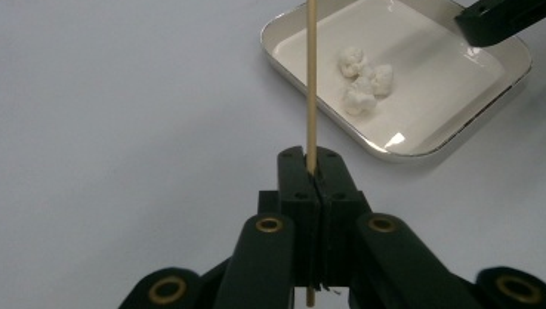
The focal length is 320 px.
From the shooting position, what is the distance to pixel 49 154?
20.4 cm

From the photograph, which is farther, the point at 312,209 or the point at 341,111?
the point at 341,111

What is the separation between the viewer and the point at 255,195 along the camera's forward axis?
0.613 feet

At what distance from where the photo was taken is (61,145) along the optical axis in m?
0.208

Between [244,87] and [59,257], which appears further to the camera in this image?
[244,87]

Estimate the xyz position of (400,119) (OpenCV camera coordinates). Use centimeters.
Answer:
(8.4, -2.3, 21.1)

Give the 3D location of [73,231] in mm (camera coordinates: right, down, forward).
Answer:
(-111, 43, 177)

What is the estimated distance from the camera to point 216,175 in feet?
0.637

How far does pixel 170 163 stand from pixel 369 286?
0.517ft

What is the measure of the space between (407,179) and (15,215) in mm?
228

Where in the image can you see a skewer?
(311,67)

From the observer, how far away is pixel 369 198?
0.184 m

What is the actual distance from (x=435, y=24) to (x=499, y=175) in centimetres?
13.8

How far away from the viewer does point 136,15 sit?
0.915 feet

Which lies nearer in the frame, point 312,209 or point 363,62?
point 312,209

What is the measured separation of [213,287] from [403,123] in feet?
0.594

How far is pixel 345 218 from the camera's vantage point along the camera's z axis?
0.254 feet

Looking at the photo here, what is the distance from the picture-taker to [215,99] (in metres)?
0.226
